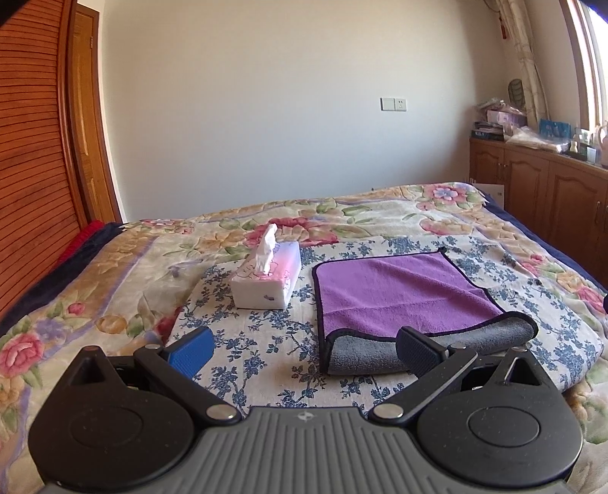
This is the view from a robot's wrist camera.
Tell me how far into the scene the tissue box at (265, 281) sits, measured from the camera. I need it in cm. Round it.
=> Roughly 43 centimetres from the viewpoint.
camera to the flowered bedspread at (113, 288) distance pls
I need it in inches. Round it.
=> 22 inches.
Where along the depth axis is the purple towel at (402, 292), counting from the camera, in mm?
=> Roughly 444 millimetres from the viewpoint.
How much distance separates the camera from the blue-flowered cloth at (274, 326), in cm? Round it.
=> 41 centimetres.
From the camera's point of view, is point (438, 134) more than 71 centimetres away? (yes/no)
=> yes
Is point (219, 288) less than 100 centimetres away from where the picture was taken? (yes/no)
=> yes
